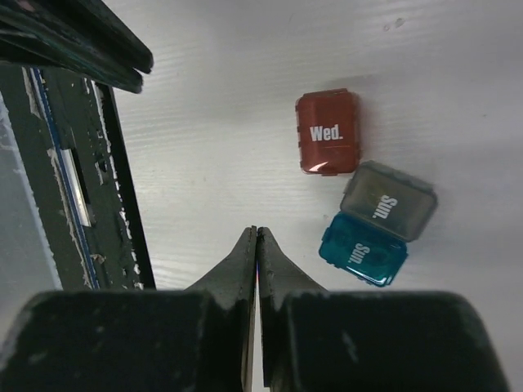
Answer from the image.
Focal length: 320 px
Operator: How far does the red box @ column 328, row 114 sit to either side of the jaws? Roughly is fine.
Robot: 0.03 meters right
Operator: How far is the small grey cube-shaped box @ column 389, row 199 from where the fingertips are? Roughly is fine.
Robot: 0.06 meters
Operator: Robot, how far forward along the gripper's pointing direction is the red box @ column 328, row 114 from your fingertips? Roughly is fine.
Robot: 0.04 meters
